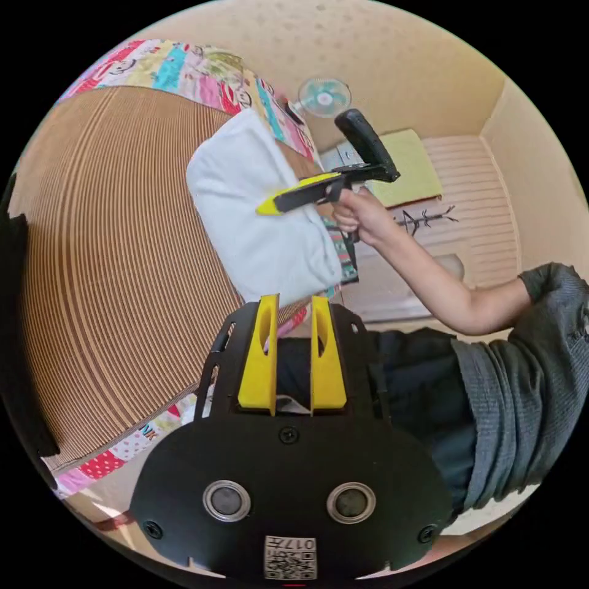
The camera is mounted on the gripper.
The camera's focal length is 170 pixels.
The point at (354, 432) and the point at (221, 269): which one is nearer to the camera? The point at (354, 432).
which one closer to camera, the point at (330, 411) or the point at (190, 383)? The point at (330, 411).
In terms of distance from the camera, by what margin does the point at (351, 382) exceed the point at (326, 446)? 26 mm.
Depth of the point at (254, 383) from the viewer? 67 mm.
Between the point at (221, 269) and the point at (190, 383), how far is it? 225 mm.
